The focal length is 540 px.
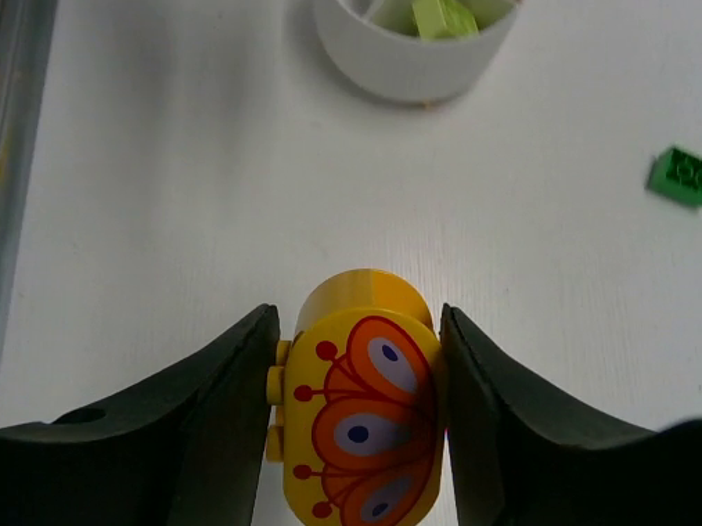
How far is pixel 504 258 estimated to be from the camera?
39.9cm

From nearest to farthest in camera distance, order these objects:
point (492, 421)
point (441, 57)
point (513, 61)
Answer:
1. point (492, 421)
2. point (441, 57)
3. point (513, 61)

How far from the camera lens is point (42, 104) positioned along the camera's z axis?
0.410 m

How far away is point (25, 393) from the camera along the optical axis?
0.359 meters

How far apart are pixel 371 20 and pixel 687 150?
28.6 centimetres

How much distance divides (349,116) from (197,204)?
0.434ft

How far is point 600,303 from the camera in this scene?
1.291 ft

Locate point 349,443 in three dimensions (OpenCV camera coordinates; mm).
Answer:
(0, 42, 126)

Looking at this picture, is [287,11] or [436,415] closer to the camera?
[436,415]

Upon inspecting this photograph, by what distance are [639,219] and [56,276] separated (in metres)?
0.430

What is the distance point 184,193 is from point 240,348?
0.309 m

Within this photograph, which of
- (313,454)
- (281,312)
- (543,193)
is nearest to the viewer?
(313,454)

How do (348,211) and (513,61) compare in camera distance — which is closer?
(348,211)

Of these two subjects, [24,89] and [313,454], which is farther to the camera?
[24,89]

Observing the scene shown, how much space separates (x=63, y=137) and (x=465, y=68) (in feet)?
0.965

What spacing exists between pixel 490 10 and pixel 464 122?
92 millimetres

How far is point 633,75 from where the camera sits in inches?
17.49

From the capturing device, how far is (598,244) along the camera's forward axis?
0.405 meters

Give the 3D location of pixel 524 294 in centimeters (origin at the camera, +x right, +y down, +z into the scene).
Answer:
(12.8, 2.3, 39.2)

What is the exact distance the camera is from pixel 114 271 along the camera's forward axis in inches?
15.03

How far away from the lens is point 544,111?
0.431 metres

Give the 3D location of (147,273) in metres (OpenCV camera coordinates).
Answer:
(-0.140, 0.007, 0.383)

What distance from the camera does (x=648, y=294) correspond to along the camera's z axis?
397 mm
